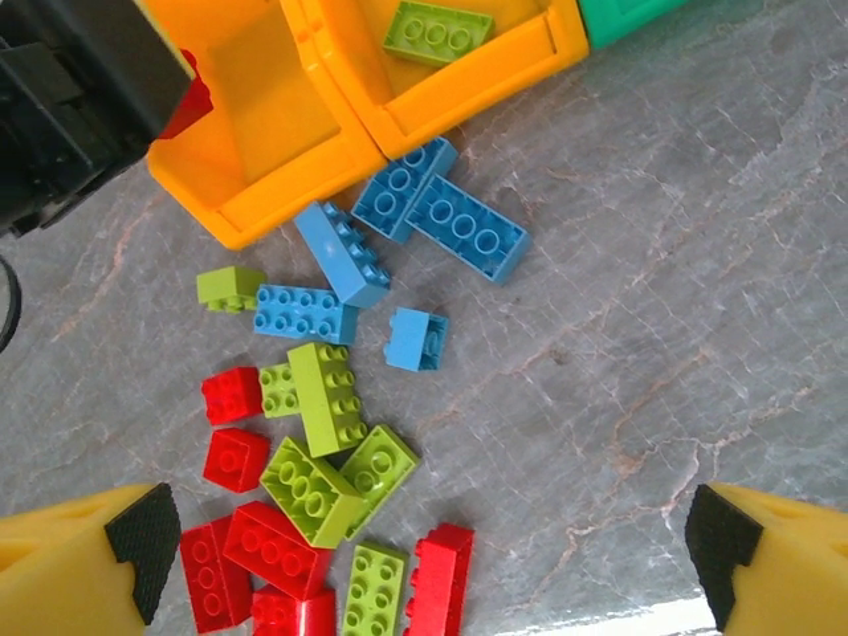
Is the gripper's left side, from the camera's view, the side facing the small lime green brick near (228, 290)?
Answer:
Yes.
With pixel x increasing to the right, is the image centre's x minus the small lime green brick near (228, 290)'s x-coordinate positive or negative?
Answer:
Positive.
